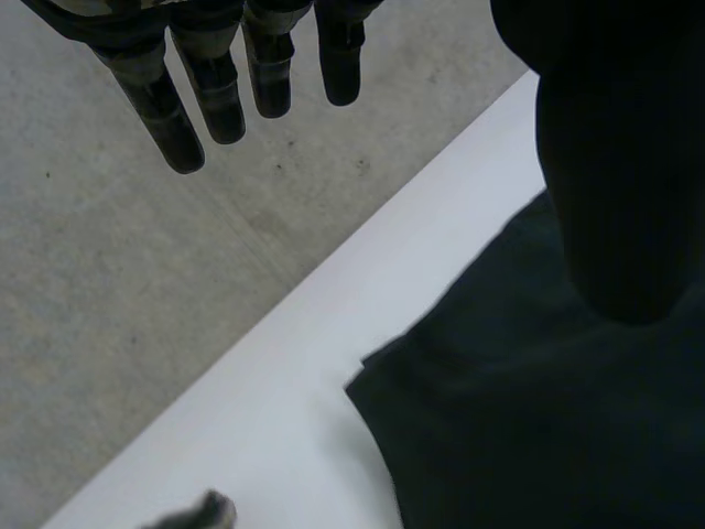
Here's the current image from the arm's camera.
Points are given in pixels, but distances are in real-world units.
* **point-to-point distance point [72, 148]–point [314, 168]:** 31.5 centimeters.
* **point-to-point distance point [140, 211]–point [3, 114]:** 17.5 centimeters.
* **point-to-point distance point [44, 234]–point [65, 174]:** 7.7 centimeters.
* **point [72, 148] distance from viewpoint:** 52.3 centimeters.
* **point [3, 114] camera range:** 49.3 centimeters.
